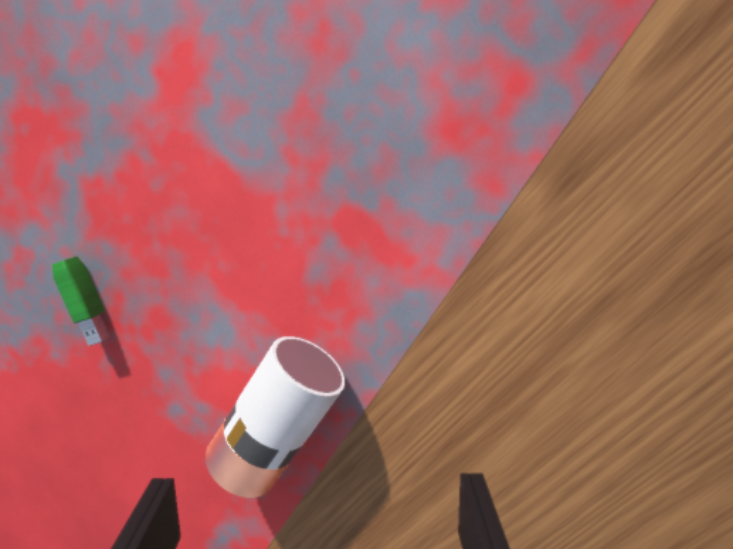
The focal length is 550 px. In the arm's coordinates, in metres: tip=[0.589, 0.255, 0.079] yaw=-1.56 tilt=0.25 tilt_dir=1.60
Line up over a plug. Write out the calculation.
Plug: at (81, 298)
Going straight down, the gripper lands at: (402, 331)
Gap right in the image ≈ -0.142 m
Gap up in the image ≈ 0.010 m
Image right, in the arm's axes = (cos(yaw), sin(yaw)) = (cos(-1.56), sin(-1.56)) = (0.011, -1.000)
Image up, in the arm's axes = (-sin(yaw), cos(yaw)) = (1.000, 0.011)
Move = gap right * image right + gap up * image up = -0.142 * (0.011, -1.000) + 0.010 * (1.000, 0.011) = (0.008, 0.142) m
Target = tip + move = (0.589, 0.255) + (0.008, 0.142) = (0.597, 0.397) m
Length of the move = sqrt(0.008^2 + 0.142^2) = 0.142 m
Lined up before the move (within 0.02 m)? 0.142 >= 0.02, so no
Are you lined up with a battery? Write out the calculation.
Battery: at (274, 416)
Going straight down, the gripper lands at: (402, 331)
Gap right in the image ≈ -0.043 m
Gap up in the image ≈ -0.025 m
Image right, in the arm's axes = (cos(yaw), sin(yaw)) = (cos(-1.56), sin(-1.56)) = (0.011, -1.000)
Image up, in the arm's axes = (-sin(yaw), cos(yaw)) = (1.000, 0.011)
Move = gap right * image right + gap up * image up = -0.043 * (0.011, -1.000) + (-0.025) * (1.000, 0.011) = (-0.025, 0.043) m
Target = tip + move = (0.589, 0.255) + (-0.025, 0.043) = (0.564, 0.298) m
Length of the move = sqrt((-0.025)^2 + 0.043^2) = 0.050 m
Lined up (within 0.02 m)? 0.050 >= 0.02, so no
